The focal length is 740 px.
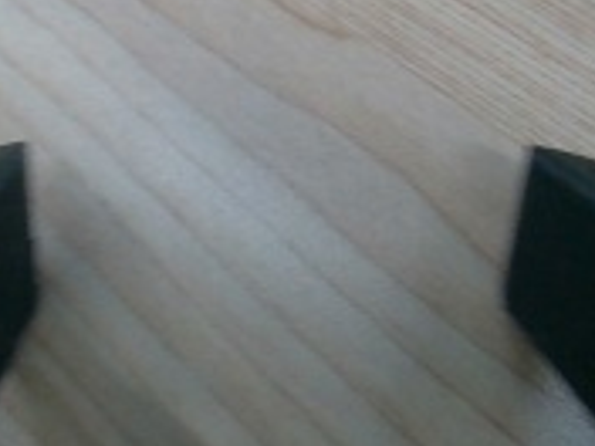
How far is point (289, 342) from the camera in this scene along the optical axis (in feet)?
0.340

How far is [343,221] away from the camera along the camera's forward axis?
4.41 inches

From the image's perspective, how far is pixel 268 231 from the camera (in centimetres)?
11.0

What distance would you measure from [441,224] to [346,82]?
28 mm

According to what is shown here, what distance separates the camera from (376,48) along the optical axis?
12.5 centimetres

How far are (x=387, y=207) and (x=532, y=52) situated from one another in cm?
4.0

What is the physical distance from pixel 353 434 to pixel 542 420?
25mm

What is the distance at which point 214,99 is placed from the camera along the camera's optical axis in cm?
11.7

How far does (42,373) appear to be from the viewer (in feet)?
0.321

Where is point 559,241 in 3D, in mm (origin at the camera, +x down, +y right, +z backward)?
(2, 28, -86)

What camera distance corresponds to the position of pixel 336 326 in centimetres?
10.5

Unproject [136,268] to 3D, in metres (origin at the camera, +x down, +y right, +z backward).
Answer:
(0.007, -0.023, -0.105)

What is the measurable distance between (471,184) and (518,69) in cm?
2.4

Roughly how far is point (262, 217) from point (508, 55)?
0.052 metres

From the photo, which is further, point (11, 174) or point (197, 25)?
point (197, 25)

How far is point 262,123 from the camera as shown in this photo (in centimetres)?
11.7

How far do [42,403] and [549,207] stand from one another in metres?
0.068

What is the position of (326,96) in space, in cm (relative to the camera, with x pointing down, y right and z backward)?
(-2.1, 0.4, -12.0)

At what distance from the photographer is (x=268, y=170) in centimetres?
11.4

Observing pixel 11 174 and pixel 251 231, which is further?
pixel 251 231
